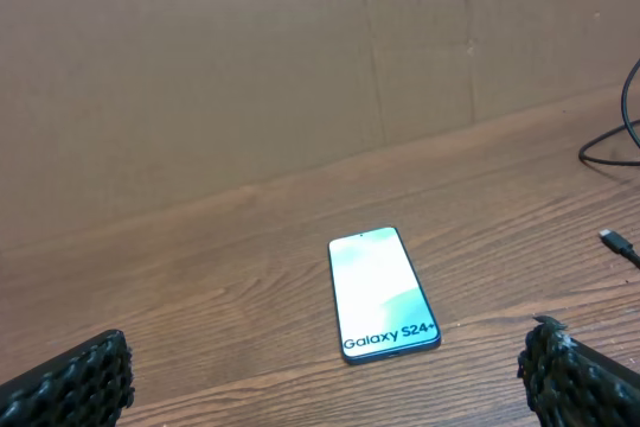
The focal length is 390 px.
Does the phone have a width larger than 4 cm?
Yes
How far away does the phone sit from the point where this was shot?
Somewhere near 30.6 cm.
